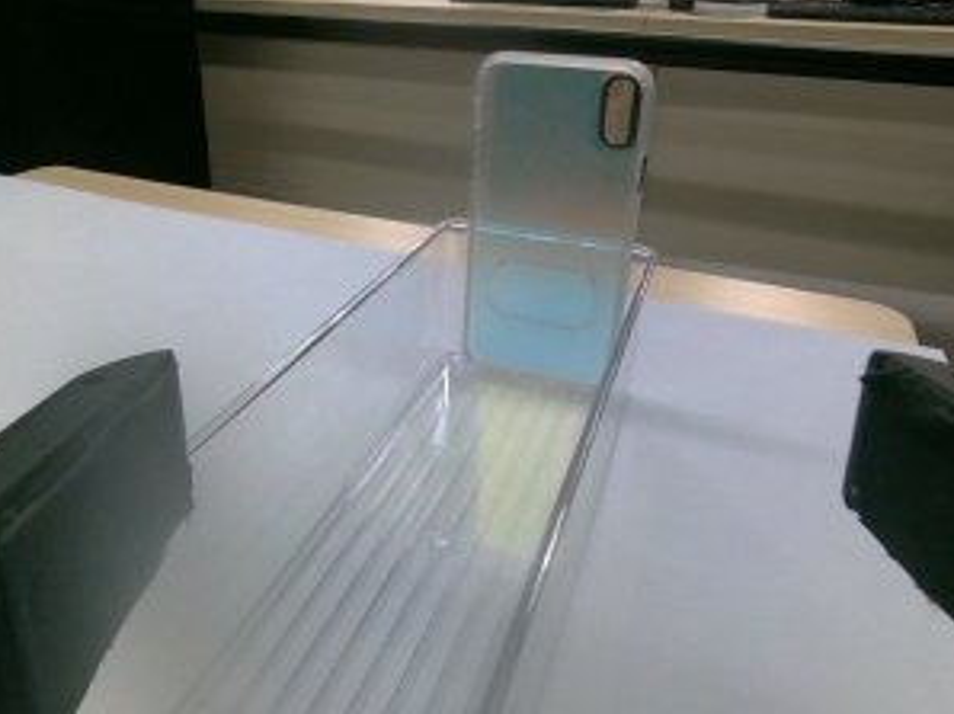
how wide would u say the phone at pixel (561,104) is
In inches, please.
2.8 in wide.

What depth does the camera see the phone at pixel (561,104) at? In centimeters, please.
Approximately 28.2 cm.

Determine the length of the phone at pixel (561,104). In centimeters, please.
around 14.3 cm

